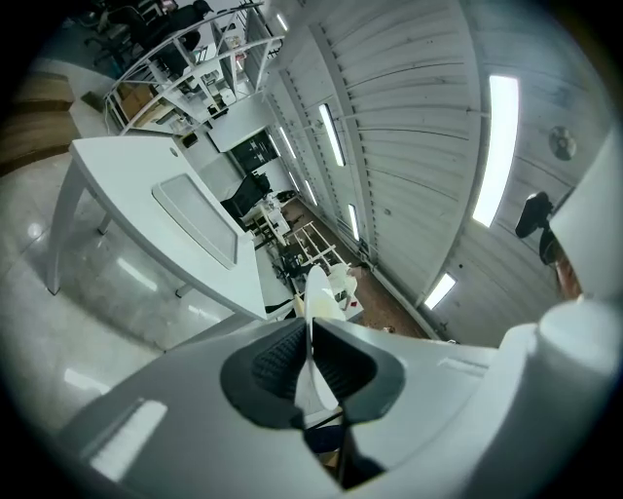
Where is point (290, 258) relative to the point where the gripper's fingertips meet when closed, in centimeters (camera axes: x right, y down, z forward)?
(-53.5, 25.0, 374.9)

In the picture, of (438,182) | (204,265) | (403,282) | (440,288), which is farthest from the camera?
(403,282)

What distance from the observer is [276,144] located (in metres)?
3.492

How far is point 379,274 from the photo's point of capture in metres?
3.625

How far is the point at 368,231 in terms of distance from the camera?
3.244 metres

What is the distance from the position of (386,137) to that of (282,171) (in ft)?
9.610

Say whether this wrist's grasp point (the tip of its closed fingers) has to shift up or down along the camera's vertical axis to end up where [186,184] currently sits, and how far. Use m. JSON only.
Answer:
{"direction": "up", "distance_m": 0.276}

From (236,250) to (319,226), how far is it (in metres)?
3.863

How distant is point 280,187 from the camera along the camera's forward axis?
154.47 inches

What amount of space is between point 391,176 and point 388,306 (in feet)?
9.724

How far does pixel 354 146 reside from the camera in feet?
6.604

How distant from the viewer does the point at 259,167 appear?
3634mm

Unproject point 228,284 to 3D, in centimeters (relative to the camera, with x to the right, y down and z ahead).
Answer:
(-25.5, 11.4, 41.4)

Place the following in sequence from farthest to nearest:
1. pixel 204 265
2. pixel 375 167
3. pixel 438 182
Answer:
pixel 375 167 → pixel 438 182 → pixel 204 265

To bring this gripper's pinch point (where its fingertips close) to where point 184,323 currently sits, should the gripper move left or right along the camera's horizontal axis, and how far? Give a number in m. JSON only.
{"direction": "left", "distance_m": 0.854}

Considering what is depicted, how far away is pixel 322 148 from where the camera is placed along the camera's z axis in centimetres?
316.4

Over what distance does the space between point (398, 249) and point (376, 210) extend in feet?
3.064

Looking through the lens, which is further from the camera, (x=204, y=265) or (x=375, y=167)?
(x=375, y=167)

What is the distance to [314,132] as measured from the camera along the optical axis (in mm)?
2952

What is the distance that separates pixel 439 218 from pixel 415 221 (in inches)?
18.19

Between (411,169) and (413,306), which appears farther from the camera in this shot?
(413,306)

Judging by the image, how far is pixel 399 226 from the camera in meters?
2.407

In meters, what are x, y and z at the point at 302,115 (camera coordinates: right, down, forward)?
(-0.190, -3.085, 2.747)

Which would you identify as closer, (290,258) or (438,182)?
(438,182)

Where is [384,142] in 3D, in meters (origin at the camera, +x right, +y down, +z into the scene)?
(1.018, -1.449, 1.654)

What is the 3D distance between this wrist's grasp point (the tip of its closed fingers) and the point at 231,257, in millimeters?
478

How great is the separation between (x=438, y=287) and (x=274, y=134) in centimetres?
487.6
